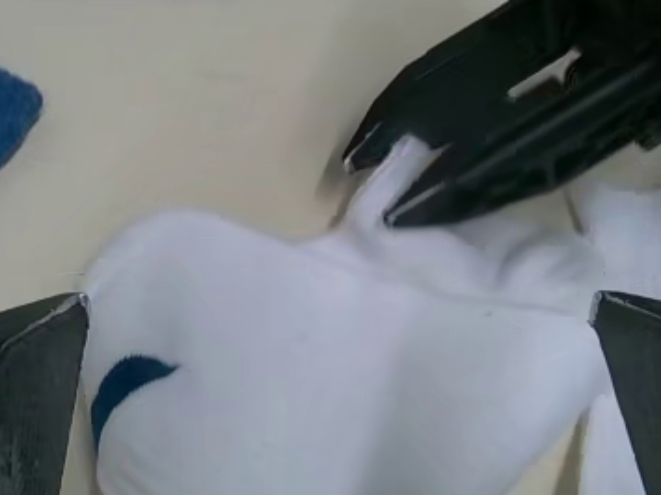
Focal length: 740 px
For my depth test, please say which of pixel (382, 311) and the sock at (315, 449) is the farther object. Pixel (382, 311).
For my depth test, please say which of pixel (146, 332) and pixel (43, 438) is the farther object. Pixel (146, 332).
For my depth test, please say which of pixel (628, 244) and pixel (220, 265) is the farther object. Pixel (628, 244).
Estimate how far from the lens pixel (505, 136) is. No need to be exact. About 0.18 m.
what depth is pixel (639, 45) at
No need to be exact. About 0.18 m.
